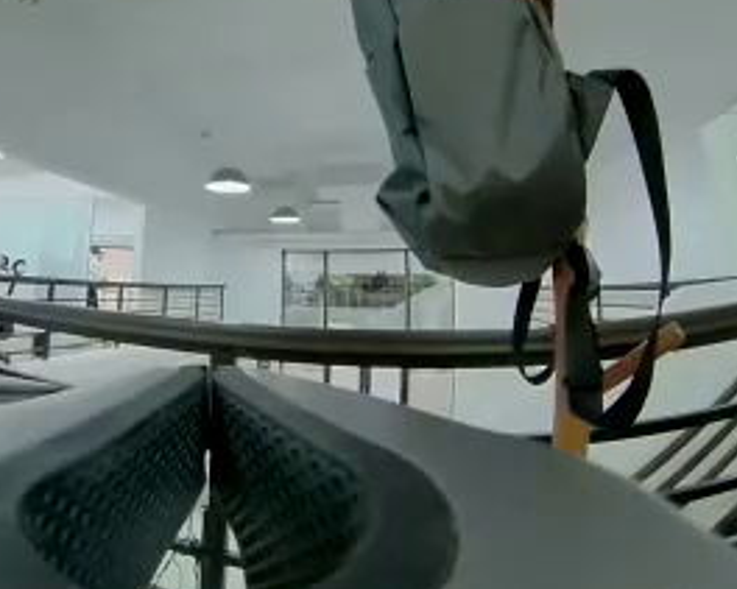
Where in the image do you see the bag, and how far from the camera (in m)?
464,93, 0.26 m
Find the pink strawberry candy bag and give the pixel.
No pink strawberry candy bag in view
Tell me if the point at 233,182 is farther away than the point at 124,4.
Yes
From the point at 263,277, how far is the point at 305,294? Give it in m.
Around 0.73 m
